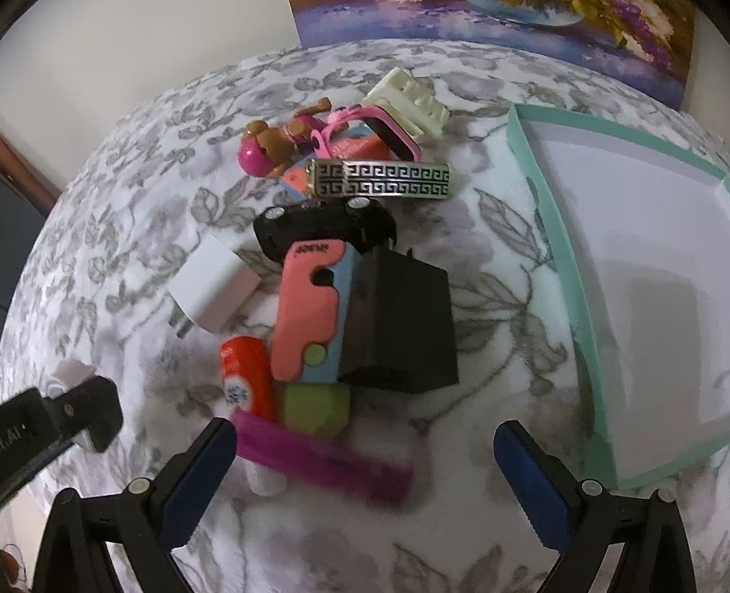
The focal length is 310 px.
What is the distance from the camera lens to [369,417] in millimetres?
130

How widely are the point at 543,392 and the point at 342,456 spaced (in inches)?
3.74

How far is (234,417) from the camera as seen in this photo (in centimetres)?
11.7

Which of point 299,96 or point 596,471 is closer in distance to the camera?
point 596,471

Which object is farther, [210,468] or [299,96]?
[299,96]

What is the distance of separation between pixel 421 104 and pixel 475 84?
110 mm

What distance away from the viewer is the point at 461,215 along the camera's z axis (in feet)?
0.550

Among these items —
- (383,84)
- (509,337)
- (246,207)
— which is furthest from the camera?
(246,207)

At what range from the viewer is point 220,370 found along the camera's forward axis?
0.151 metres

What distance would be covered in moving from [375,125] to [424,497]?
194 mm

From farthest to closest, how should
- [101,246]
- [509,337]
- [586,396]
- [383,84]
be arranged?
[101,246] → [383,84] → [509,337] → [586,396]

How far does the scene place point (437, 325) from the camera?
0.383ft

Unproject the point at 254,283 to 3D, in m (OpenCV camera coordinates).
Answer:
(-0.060, -0.008, 0.162)

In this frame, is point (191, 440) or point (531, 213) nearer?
point (191, 440)

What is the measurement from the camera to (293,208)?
0.148m

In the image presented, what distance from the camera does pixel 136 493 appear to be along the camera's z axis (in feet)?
0.171

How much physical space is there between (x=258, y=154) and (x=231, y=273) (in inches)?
3.58

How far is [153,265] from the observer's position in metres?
0.197

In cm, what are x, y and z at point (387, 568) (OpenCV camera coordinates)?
(1.1, 11.9, 9.7)

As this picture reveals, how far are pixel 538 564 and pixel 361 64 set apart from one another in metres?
0.442

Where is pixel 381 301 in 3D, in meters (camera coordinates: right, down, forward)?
(0.006, 0.002, 0.111)

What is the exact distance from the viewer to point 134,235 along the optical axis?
21.9 centimetres

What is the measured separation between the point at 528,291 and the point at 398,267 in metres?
0.073
